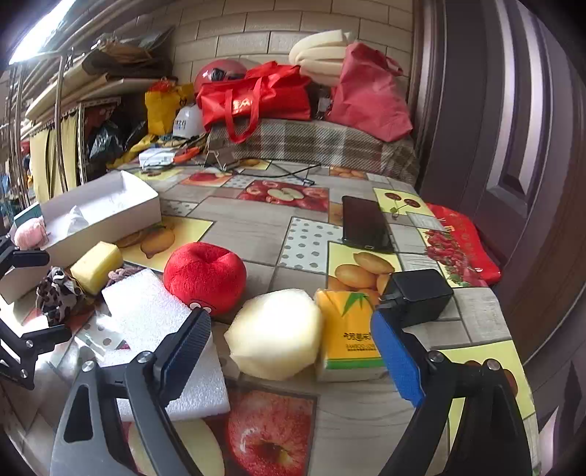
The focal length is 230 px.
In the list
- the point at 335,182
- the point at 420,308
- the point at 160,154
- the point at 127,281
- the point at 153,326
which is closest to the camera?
the point at 153,326

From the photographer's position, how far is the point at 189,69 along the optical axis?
81.8 centimetres

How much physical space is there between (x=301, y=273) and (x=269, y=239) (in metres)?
0.072

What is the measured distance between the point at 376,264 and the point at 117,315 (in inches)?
10.67

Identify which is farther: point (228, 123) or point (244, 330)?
point (228, 123)

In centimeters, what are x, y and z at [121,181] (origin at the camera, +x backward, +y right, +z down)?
(-38.8, -38.0, -15.0)

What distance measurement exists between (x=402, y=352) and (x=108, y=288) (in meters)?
0.200

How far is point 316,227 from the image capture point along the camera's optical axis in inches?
12.64

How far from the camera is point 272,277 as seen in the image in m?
0.227

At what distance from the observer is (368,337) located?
144 mm

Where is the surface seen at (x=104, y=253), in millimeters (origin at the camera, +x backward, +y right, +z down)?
(-179, -195, 6)

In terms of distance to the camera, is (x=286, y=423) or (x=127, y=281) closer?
(x=286, y=423)

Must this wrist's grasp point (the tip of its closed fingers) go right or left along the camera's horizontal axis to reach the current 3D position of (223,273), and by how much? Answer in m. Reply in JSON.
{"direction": "left", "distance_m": 0.051}

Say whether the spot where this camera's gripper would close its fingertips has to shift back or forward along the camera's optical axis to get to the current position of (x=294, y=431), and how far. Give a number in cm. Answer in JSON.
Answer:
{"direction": "back", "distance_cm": 2.3}

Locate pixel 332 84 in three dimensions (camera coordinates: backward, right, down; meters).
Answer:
(-0.656, 0.152, -0.599)

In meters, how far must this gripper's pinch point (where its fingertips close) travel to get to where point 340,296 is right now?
0.060

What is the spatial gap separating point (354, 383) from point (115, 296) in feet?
0.623

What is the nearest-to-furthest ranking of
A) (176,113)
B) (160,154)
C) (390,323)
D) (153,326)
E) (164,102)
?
(390,323), (153,326), (160,154), (164,102), (176,113)

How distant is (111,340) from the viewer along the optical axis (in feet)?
0.439

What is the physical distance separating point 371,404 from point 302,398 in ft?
0.163

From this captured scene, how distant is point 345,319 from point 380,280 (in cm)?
10.6

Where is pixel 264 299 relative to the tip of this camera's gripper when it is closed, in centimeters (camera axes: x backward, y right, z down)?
(-2.4, -1.9, -0.1)

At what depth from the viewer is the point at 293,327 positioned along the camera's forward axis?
0.131 meters

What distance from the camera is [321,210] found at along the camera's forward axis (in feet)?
1.207

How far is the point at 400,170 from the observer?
2.005 ft

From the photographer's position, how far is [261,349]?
123 millimetres
